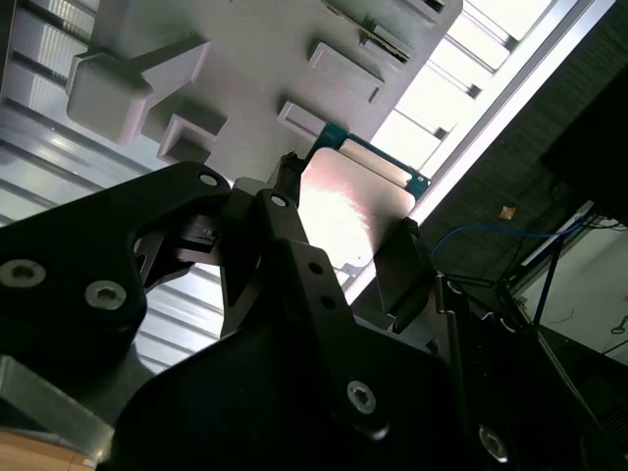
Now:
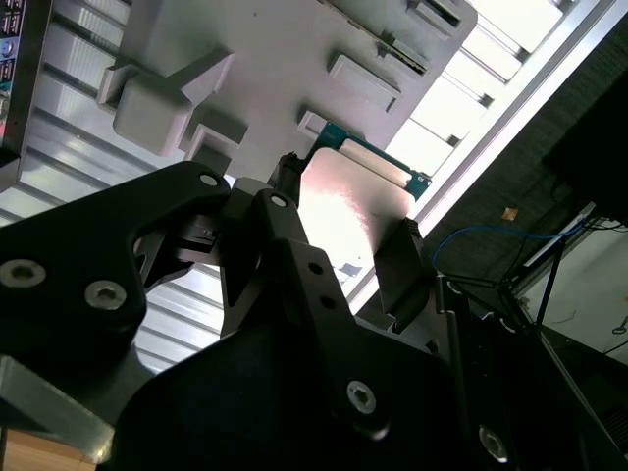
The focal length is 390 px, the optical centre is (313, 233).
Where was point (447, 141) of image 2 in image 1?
[435, 134]
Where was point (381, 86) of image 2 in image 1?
[363, 76]
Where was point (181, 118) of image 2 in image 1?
[138, 102]
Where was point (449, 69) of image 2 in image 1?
[435, 57]
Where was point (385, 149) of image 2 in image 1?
[369, 142]
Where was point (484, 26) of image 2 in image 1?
[470, 12]
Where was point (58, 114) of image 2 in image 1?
[30, 105]
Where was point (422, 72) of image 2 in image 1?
[405, 60]
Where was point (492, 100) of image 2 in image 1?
[480, 91]
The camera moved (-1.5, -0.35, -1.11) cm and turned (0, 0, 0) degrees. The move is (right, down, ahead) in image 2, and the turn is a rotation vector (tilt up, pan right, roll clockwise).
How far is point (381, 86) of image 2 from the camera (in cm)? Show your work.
In image 1: (363, 76)
Lens distortion: small
Corrected for the turn = (363, 76) rotated by (0, 0, 0) degrees = (363, 76)
Shift in x = 363 - 381 = -18 px
Pixels from centre = 363 - 313 = 50 px
Depth = (focal length * move right - pixels from centre * move ahead) / shift = (390 * (-1.5) - 50 * (-1.11)) / (-18) = (-585 - (-55.5)) / (-18) = -529.5 / (-18) = 29.4 cm
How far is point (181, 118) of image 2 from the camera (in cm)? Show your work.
In image 1: (138, 102)
Lens distortion: small
Corrected for the turn = (138, 102) rotated by (0, 0, 0) degrees = (138, 102)
Shift in x = 138 - 181 = -43 px
Pixels from centre = 138 - 313 = -175 px
Depth = (focal length * move right - pixels from centre * move ahead) / shift = (390 * (-1.5) - (-175) * (-1.11)) / (-43) = (-585 - 194.25) / (-43) = -779.25 / (-43) = 18.1 cm
